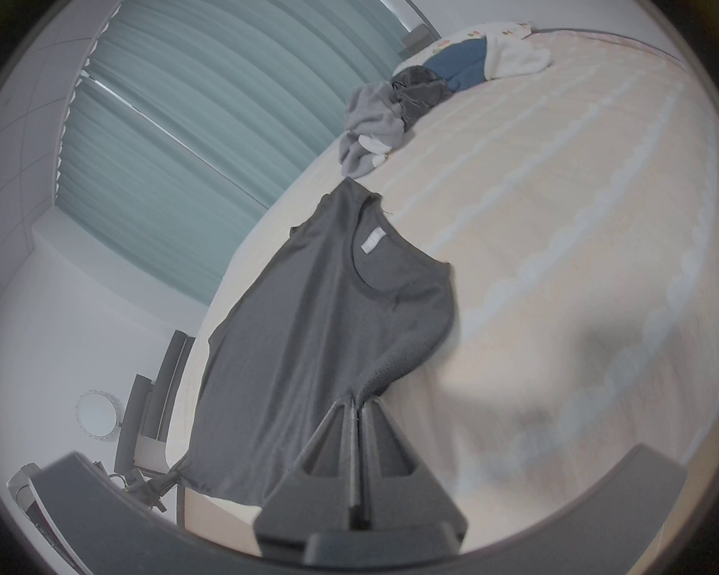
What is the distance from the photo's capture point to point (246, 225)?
5.587 ft

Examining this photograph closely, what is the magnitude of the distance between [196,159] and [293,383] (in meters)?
1.989

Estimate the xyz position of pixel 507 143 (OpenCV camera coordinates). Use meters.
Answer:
(0.160, -0.155, 0.163)

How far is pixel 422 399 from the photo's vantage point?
11.1 centimetres

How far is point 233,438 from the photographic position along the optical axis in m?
0.203

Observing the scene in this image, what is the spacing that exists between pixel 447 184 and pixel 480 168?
4.0cm

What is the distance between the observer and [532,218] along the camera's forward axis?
0.117 m

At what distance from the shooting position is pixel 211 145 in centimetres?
117.1

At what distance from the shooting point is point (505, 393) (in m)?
0.085

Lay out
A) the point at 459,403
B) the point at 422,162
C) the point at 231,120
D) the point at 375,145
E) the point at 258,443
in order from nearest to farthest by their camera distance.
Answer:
the point at 459,403 < the point at 258,443 < the point at 422,162 < the point at 375,145 < the point at 231,120

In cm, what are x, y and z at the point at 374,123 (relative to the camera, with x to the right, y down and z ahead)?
(2.9, -29.9, 31.5)

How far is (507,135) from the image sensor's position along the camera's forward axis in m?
0.168

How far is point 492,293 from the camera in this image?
0.117m

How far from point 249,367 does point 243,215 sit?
70.69 inches

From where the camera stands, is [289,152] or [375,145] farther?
[289,152]

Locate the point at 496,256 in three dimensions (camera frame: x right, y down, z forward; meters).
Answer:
(0.095, -0.022, 0.126)

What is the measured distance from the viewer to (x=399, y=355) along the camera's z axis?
0.117 metres

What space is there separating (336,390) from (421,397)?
0.207 feet

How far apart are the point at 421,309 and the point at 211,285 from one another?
2.770 meters

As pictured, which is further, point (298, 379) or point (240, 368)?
point (240, 368)

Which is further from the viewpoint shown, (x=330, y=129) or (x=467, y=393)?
(x=330, y=129)

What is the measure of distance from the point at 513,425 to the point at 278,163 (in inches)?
70.80

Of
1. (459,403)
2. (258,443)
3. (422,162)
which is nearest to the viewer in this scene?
(459,403)
